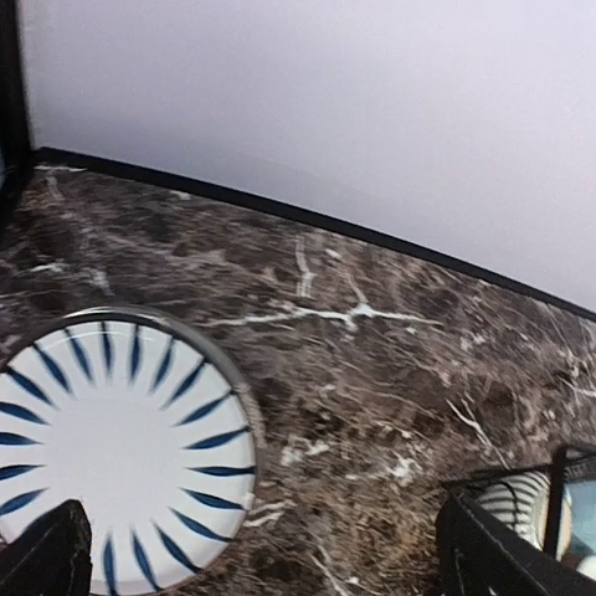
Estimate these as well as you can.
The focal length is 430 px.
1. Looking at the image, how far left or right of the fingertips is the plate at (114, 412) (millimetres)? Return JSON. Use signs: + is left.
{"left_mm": 106}
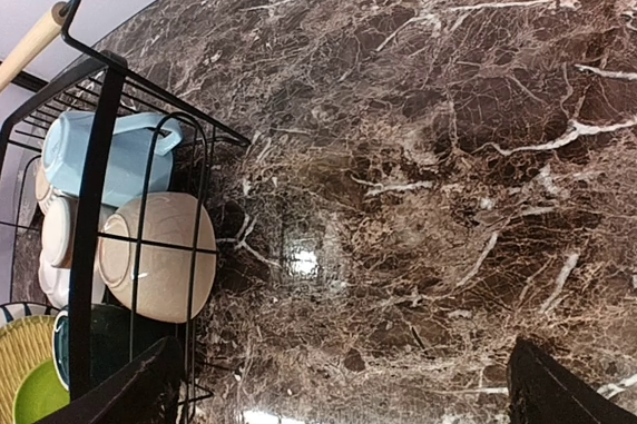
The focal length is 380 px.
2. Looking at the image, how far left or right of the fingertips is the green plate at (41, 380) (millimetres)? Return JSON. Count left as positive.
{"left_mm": 289}
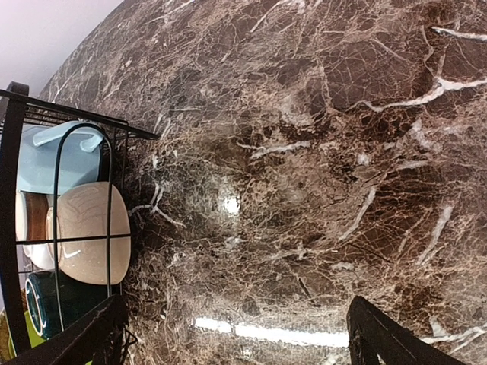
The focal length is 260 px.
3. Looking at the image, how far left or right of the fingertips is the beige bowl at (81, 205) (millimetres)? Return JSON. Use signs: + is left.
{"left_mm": 145}
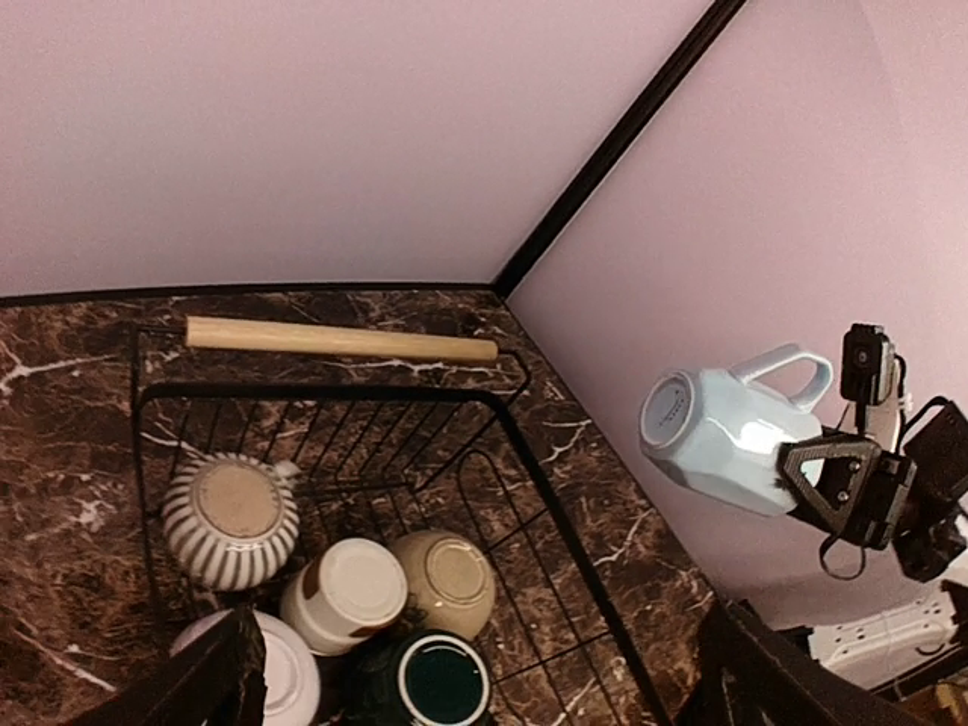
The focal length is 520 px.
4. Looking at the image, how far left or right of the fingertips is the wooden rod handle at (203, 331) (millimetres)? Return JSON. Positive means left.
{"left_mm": 159}
